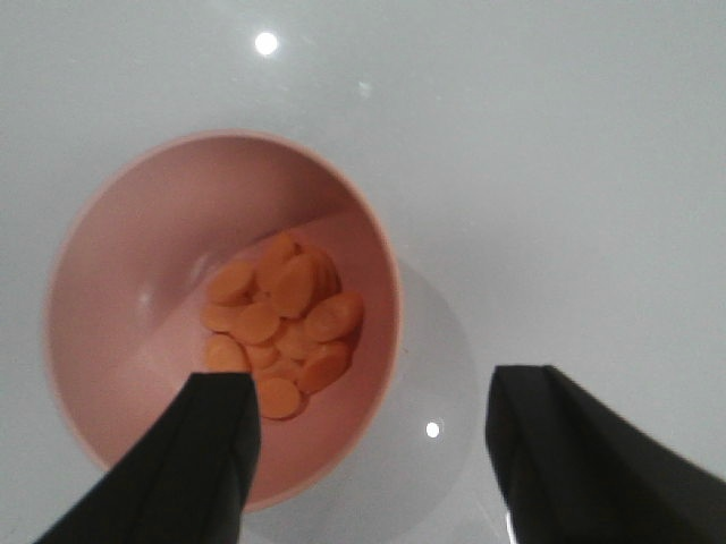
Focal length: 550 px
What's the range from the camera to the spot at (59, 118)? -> 27.5 cm
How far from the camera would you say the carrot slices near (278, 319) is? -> 23.6 cm
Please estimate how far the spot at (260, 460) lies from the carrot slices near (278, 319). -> 5.6 cm
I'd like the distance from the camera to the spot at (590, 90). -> 24.0 cm
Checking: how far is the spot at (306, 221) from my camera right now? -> 23.9 cm
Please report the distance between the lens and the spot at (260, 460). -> 21.8 cm
